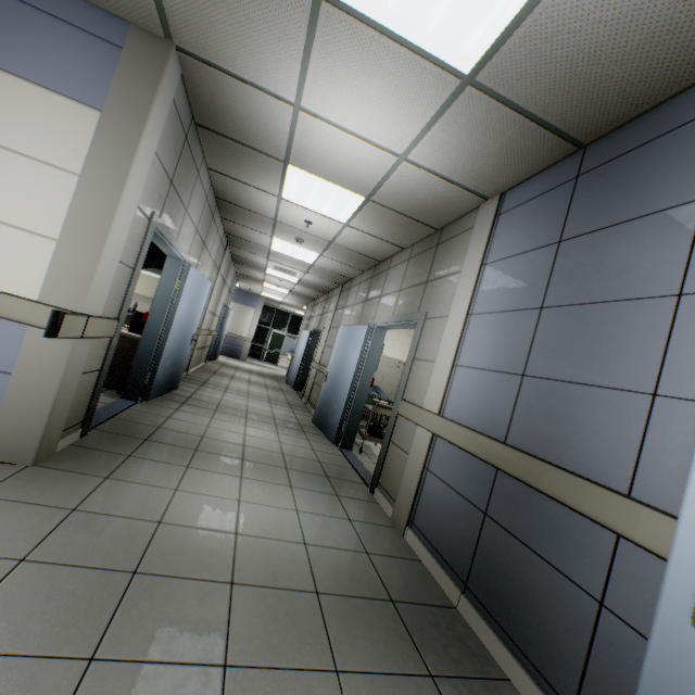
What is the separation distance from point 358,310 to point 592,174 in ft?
15.8

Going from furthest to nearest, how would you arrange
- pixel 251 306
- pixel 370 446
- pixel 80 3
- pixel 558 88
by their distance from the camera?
1. pixel 251 306
2. pixel 370 446
3. pixel 80 3
4. pixel 558 88

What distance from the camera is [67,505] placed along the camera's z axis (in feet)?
7.14

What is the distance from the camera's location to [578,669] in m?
1.58

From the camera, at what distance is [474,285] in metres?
3.24

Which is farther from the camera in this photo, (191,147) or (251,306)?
(251,306)

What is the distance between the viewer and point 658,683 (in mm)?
1153

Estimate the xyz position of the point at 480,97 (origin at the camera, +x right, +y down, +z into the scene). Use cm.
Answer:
(88, -166, 230)

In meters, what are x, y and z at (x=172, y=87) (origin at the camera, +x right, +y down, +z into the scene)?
(-1.42, -2.11, 2.81)

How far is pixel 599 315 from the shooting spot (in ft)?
6.51

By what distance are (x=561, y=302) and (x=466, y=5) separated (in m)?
1.73

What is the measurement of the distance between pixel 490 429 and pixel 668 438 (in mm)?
1105

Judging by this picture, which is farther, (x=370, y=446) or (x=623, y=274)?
(x=370, y=446)

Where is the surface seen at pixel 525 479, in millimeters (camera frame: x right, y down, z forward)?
(1059, 787, 2072)

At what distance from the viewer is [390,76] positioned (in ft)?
7.70

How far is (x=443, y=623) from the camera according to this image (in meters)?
2.12

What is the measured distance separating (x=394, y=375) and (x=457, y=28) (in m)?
8.10

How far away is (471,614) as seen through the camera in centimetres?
219

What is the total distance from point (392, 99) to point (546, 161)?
1.28 metres

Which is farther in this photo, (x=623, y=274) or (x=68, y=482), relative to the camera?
(x=68, y=482)

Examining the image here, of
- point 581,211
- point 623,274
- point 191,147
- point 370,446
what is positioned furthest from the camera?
point 370,446

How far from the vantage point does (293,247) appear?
7.03 meters

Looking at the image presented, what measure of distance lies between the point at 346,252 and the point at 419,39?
4.34 meters
